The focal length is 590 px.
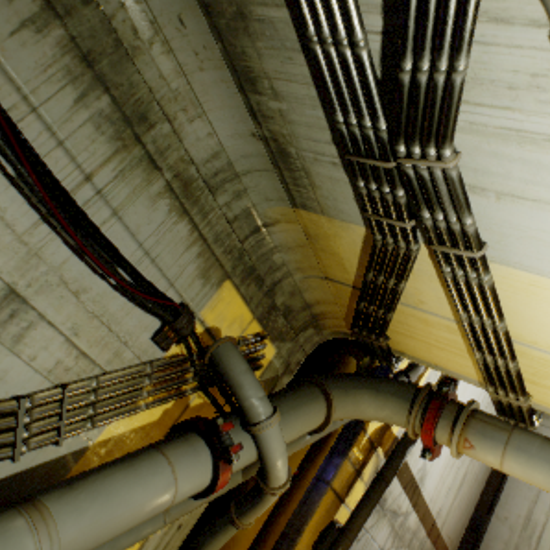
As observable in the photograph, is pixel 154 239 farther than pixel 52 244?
Yes

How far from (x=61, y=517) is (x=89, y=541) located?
0.28m

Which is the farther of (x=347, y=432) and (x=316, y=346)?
(x=347, y=432)

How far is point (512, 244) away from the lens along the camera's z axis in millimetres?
3920

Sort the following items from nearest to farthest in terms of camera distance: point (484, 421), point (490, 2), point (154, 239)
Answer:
point (490, 2) < point (154, 239) < point (484, 421)

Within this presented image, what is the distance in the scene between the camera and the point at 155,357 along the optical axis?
5.23 metres

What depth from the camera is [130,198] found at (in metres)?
4.56

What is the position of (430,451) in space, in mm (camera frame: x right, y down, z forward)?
(1736, 1924, 6377)

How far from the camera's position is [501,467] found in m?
5.82

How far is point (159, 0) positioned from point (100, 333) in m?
2.41

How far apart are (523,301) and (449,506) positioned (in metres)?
11.3

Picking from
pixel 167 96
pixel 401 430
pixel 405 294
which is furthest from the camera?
pixel 401 430

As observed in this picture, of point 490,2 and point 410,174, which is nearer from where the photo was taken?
point 490,2

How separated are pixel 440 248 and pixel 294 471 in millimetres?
3926

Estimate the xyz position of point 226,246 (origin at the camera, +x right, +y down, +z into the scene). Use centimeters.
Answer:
(-40, -27, 548)

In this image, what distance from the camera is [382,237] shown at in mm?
4703

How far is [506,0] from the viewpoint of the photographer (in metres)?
2.59

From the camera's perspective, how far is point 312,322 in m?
6.79

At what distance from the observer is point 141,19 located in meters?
4.12

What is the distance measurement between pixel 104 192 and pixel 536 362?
3767mm

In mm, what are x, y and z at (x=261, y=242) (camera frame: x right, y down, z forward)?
(-92, -323, 5756)

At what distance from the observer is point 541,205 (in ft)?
11.4

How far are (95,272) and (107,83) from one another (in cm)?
130
